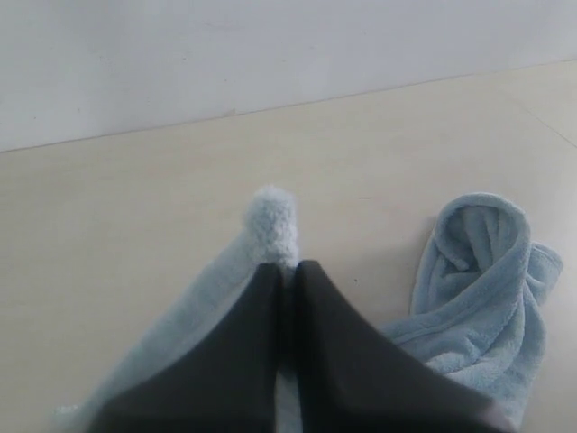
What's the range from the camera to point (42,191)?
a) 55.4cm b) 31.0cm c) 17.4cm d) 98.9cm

a

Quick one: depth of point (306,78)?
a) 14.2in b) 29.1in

b

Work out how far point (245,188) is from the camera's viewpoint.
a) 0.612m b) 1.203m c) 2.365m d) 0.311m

a

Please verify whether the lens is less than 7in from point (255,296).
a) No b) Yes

b

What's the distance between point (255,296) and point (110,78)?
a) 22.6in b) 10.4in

a

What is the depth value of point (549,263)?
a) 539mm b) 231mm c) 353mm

a

